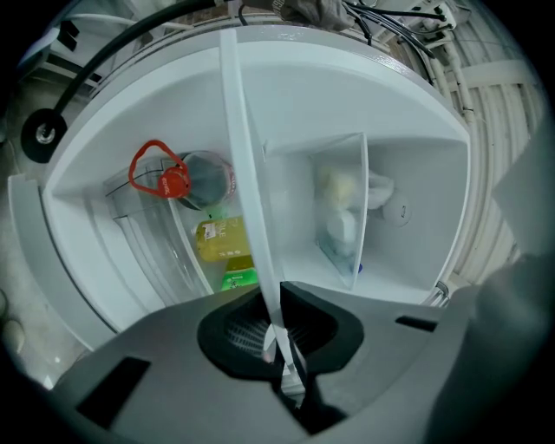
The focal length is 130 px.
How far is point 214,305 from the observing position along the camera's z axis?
63 mm

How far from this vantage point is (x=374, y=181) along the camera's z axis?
0.323m

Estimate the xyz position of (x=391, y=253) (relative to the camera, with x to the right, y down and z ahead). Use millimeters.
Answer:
(403, 116, 371)

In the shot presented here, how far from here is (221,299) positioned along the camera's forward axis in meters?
0.071

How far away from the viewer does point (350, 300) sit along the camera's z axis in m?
0.064

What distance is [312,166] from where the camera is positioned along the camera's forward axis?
0.350m

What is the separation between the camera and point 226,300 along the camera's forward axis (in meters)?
0.070

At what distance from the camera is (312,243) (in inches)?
17.38

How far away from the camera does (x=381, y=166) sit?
1.071 feet

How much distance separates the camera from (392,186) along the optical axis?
1.021 ft
